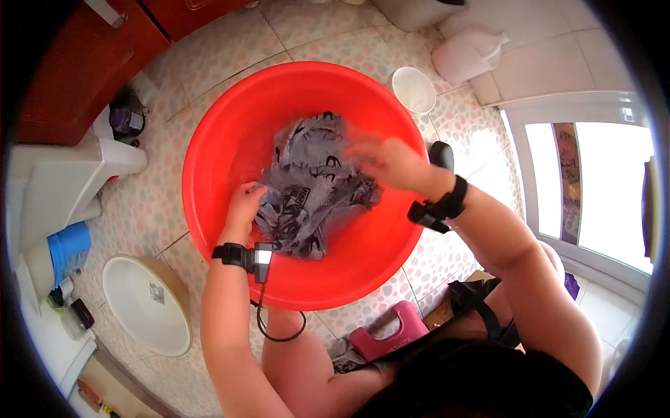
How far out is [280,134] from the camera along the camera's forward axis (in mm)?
455

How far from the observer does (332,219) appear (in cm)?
50.0

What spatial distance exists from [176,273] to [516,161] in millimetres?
1389

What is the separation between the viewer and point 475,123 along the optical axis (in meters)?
0.62

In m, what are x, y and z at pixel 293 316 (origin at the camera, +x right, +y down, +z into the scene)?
(-0.080, 0.218, 0.394)

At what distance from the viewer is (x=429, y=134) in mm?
583

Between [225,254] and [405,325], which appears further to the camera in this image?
[405,325]

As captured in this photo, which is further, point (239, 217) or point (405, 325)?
point (405, 325)

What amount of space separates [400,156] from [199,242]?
36.9cm

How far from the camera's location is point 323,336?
0.62 metres

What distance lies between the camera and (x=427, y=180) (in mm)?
262

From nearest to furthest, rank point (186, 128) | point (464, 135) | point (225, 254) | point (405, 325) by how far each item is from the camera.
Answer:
point (225, 254), point (186, 128), point (405, 325), point (464, 135)

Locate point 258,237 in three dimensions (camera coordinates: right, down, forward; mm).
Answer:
(-170, 64, 466)

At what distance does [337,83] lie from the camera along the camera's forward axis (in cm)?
35.2

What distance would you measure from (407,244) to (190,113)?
2.049 ft

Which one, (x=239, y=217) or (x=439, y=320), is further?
(x=439, y=320)

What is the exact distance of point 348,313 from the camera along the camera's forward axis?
61.4 cm

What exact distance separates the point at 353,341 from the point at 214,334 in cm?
52.9

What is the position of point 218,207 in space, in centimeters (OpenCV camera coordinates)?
(-23.0, -0.5, 39.0)

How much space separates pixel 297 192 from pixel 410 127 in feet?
0.92

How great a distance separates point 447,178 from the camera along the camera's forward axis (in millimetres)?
255

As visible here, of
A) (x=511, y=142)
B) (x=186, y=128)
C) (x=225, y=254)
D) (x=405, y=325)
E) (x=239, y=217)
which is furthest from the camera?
(x=511, y=142)

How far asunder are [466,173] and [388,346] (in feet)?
2.04
